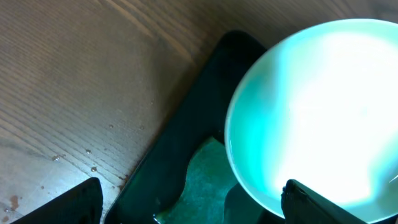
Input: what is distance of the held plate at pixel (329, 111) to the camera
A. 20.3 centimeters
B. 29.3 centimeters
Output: A.
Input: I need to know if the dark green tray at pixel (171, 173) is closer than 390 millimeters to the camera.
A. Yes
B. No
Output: A.
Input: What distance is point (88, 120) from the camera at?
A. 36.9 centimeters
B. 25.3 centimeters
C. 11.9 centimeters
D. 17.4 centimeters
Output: B.
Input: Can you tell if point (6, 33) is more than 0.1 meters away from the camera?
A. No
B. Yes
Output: B.
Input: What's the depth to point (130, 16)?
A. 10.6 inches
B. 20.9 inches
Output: A.
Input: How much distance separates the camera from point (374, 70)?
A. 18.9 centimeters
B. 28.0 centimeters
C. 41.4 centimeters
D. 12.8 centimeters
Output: A.
